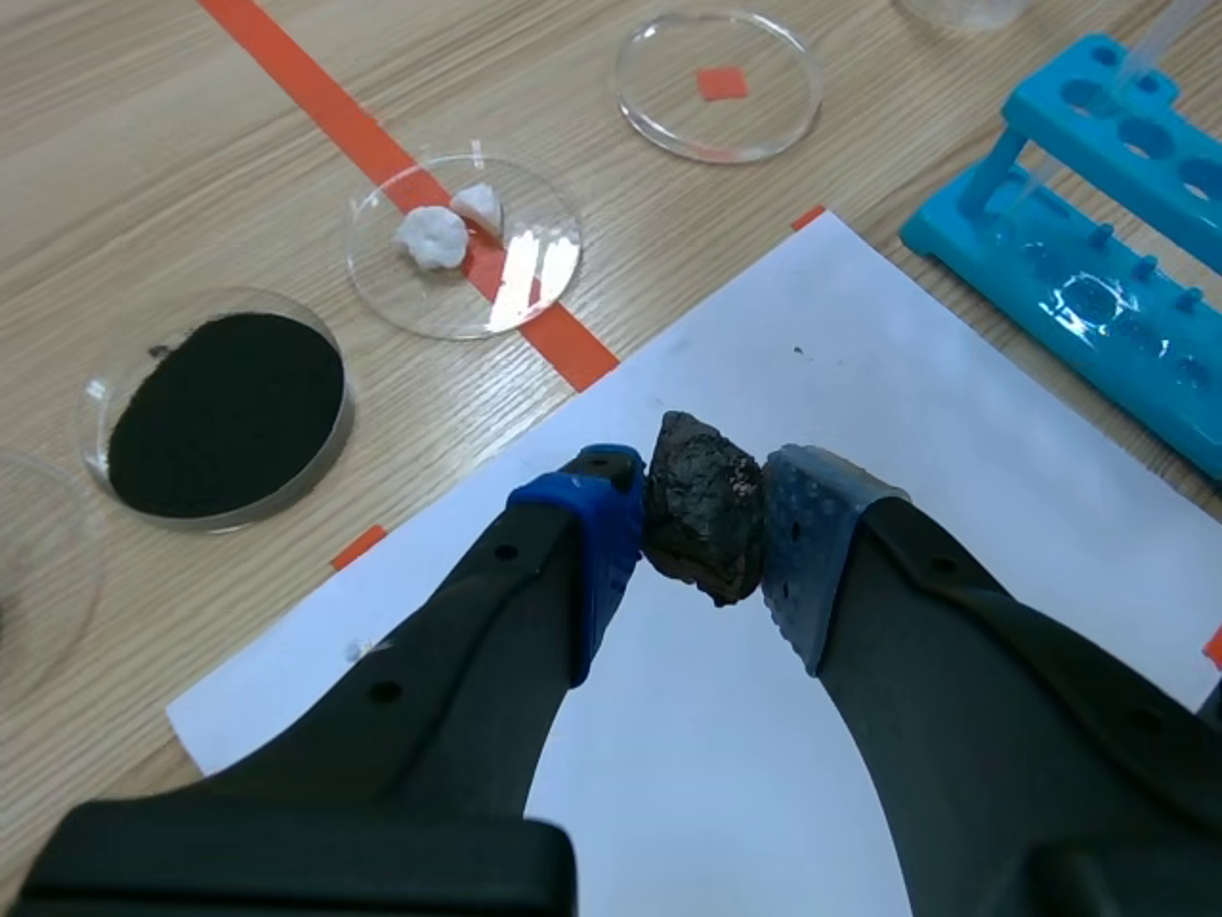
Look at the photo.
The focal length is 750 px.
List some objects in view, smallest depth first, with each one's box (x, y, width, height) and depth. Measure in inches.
1. white paper sheet: [168, 214, 1054, 703]; 8.6 in
2. clear plastic pipette: [1006, 0, 208, 216]; 9.1 in
3. clear petri dish: [0, 453, 103, 263]; 9.4 in
4. orange tape strip: [330, 525, 58, 46]; 9.6 in
5. black powder: [109, 313, 235, 207]; 10.0 in
6. clear petri dish: [78, 288, 277, 243]; 10.5 in
7. blue test tube rack: [901, 34, 321, 446]; 10.8 in
8. white cotton ball: [395, 206, 73, 65]; 11.0 in
9. orange tape strip: [199, 0, 420, 392]; 11.0 in
10. clear petri dish: [346, 151, 236, 189]; 11.3 in
11. white cotton ball: [451, 183, 53, 56]; 11.3 in
12. orange tape strip: [697, 67, 51, 34]; 13.3 in
13. clear petri dish: [617, 10, 206, 154]; 13.4 in

